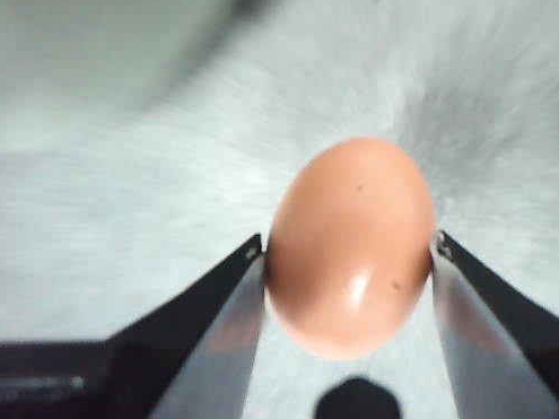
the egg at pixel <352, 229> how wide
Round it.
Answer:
4 cm
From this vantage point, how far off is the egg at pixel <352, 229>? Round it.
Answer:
11 cm
